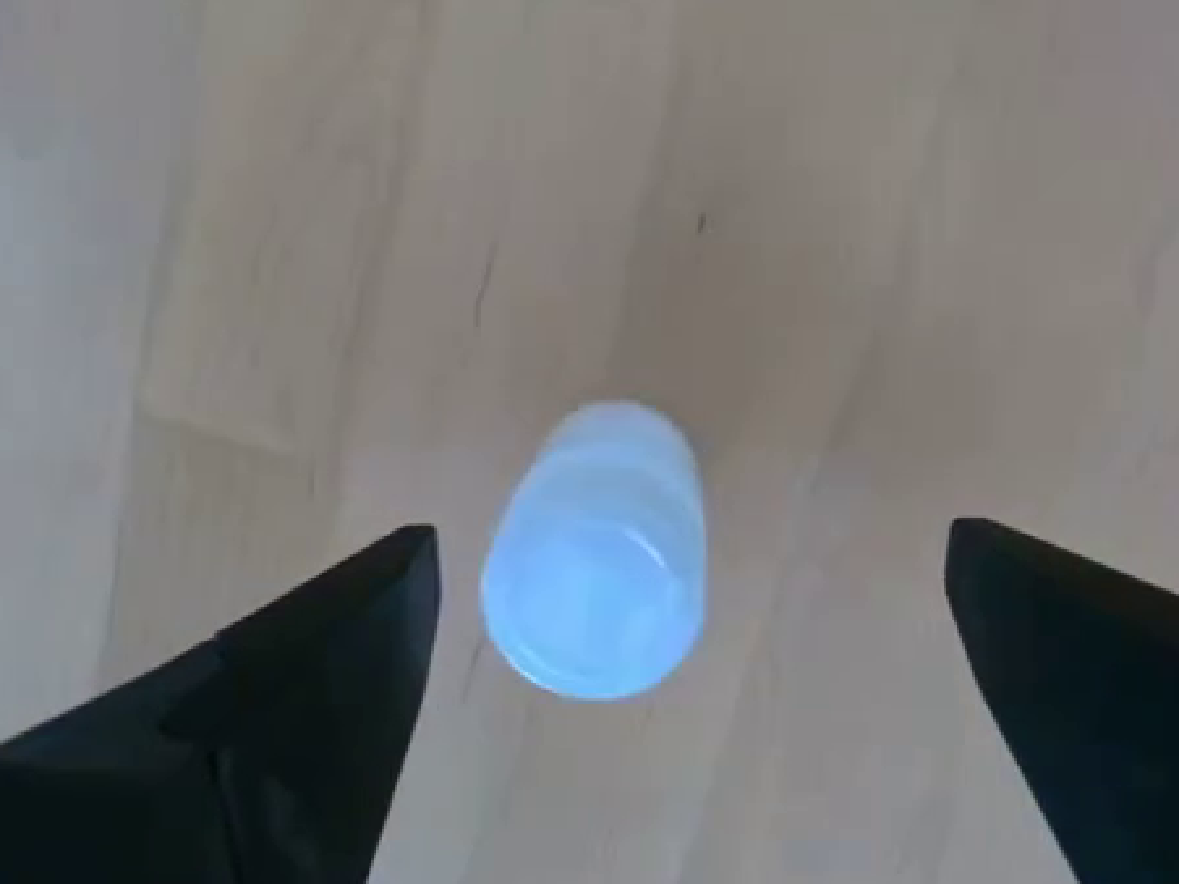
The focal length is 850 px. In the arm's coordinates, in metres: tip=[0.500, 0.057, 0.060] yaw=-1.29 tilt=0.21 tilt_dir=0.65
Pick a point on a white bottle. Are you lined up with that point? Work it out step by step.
White bottle: pixel (594, 581)
Spot straight below the gripper: (698, 530)
Gap right in the picture ~ -0.014 m
Gap up in the picture ~ -0.004 m
Picture right, in the arm's axes = (cos(yaw), sin(yaw)) = (cos(-1.29), sin(-1.29)) = (0.277, -0.961)
Picture up, in the arm's axes = (-sin(yaw), cos(yaw)) = (0.961, 0.277)
Move = gap right * picture right + gap up * picture up = -0.014 * (0.277, -0.961) + (-0.004) * (0.961, 0.277) = (-0.008, 0.012) m
Goal = tip + move = (0.500, 0.057) + (-0.008, 0.012) = (0.492, 0.069) m
Length of the move = sqrt((-0.008)**2 + 0.012**2) = 0.014 m
Lined up (within 0.02 m)? 0.014 < 0.02, so yes
